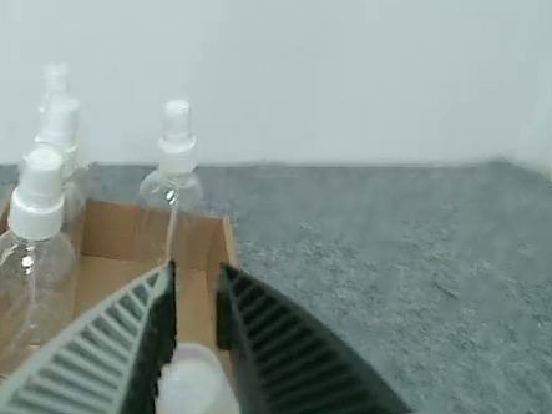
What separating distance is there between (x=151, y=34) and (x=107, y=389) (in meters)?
0.480

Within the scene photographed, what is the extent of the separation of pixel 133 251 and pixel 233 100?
225mm

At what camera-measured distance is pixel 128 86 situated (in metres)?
0.537

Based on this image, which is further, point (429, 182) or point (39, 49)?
point (429, 182)

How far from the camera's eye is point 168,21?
0.519 meters

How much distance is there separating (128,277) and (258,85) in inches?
10.73

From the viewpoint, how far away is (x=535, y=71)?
31.13 inches

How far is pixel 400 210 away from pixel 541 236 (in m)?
0.180

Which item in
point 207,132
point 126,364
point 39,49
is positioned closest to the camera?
point 126,364

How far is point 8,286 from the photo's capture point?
0.279 metres

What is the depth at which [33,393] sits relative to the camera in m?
0.085

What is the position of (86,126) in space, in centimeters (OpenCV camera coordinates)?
(-18.7, -7.9, 54.2)

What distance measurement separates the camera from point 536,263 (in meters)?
0.643

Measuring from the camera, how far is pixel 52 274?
278mm

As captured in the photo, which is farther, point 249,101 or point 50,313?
point 249,101

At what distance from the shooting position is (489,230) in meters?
0.687

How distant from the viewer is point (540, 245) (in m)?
0.684

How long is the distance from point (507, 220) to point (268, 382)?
693 millimetres

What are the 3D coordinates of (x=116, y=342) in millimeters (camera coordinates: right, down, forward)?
(-28, 24, 100)

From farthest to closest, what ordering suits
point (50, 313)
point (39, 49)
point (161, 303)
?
point (39, 49) > point (50, 313) > point (161, 303)

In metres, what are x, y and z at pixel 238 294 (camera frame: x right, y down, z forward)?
(-0.008, 0.019, 0.122)

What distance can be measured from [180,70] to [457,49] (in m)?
0.358

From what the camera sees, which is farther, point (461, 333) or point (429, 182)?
point (429, 182)
